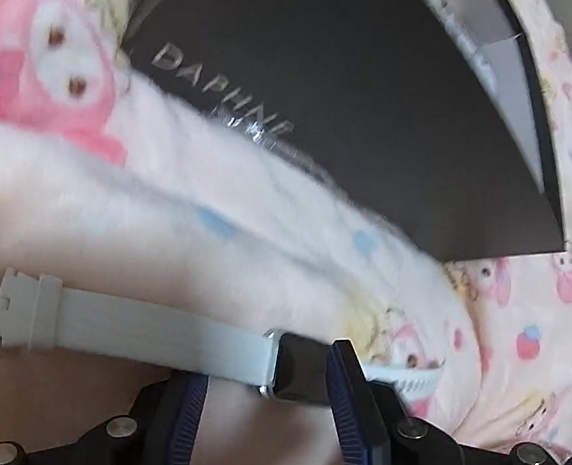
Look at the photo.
[INFO] farther from lens, the surface at column 76, row 287 or the surface at column 439, row 147: The surface at column 439, row 147
[INFO] Euclidean distance the surface at column 294, row 291 to the surface at column 439, row 147: 3.8 inches
[INFO] depth of the surface at column 80, row 464: 2.4 inches
[INFO] the surface at column 308, row 99 to the surface at column 441, row 272 straight line: 8.5 inches
[INFO] the surface at column 441, row 272 vs the surface at column 294, row 291 closest: The surface at column 294, row 291
[INFO] sensor-to-surface at column 308, row 99 distance: 6.5 inches
[INFO] measured depth of the surface at column 560, row 133: 17.3 inches
